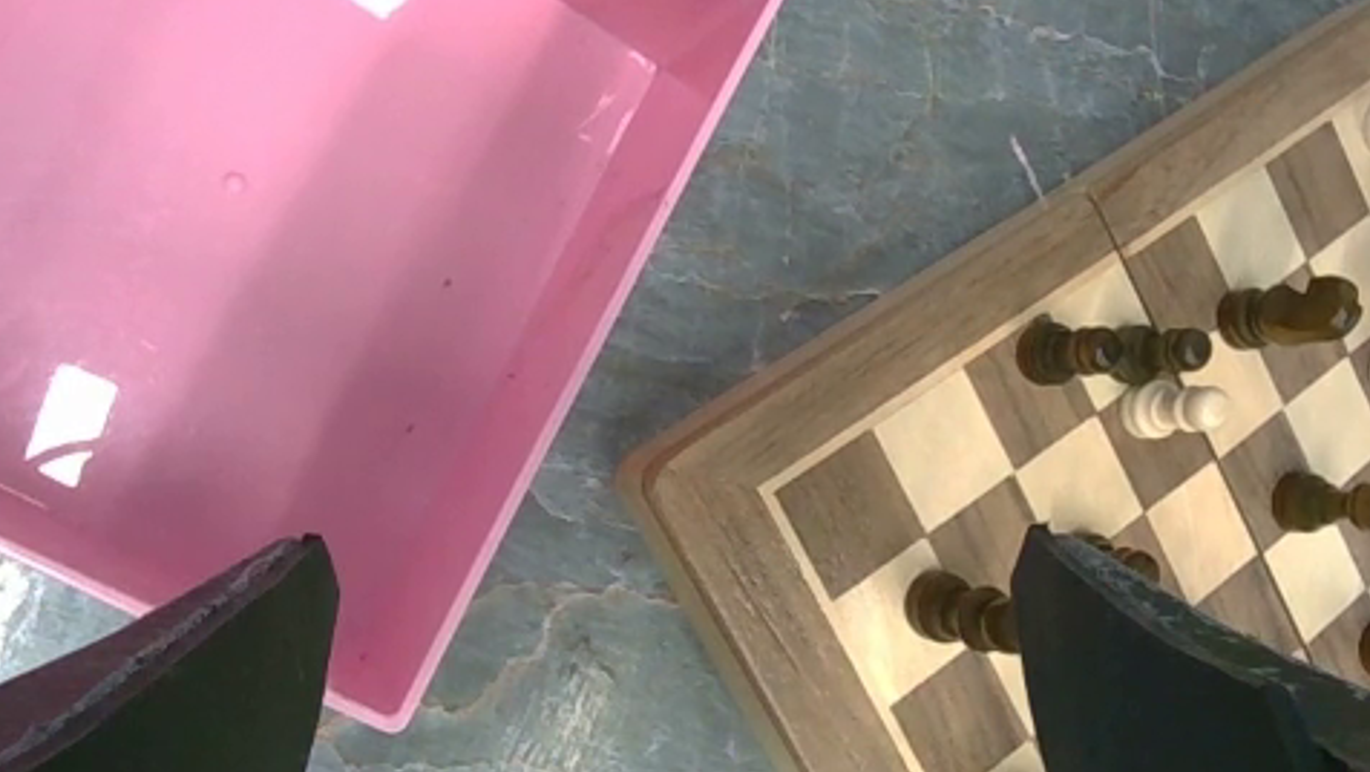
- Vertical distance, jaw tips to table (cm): 15.1
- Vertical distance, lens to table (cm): 29.2
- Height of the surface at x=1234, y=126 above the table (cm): 2.6
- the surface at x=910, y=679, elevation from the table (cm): 2.5
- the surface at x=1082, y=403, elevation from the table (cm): 2.6
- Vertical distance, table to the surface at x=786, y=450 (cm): 2.5
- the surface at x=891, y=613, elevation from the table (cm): 2.5
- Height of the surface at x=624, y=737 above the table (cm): 0.0
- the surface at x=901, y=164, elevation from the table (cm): 0.0
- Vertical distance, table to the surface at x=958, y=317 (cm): 2.6
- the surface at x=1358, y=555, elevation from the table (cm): 2.6
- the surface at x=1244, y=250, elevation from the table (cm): 2.6
